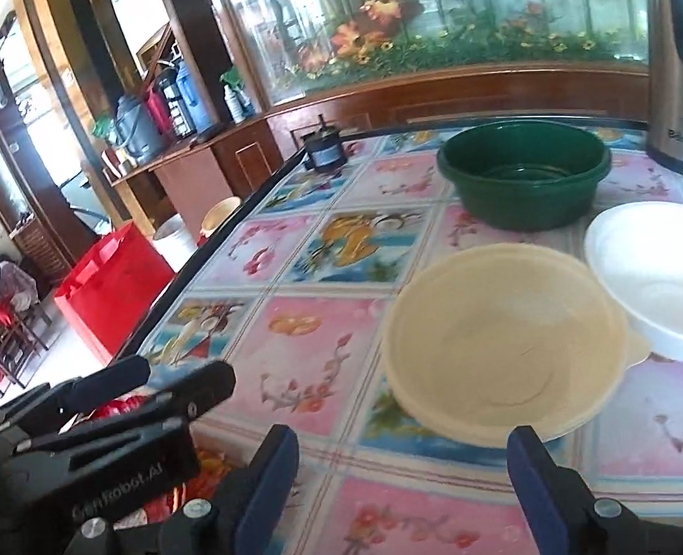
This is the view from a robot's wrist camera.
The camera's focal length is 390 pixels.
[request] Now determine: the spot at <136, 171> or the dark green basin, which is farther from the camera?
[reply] the spot at <136, 171>
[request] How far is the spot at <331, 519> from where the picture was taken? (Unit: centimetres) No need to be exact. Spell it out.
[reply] nineteen centimetres
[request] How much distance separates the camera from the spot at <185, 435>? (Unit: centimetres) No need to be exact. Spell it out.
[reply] eleven centimetres
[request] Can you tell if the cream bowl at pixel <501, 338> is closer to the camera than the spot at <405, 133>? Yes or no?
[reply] yes
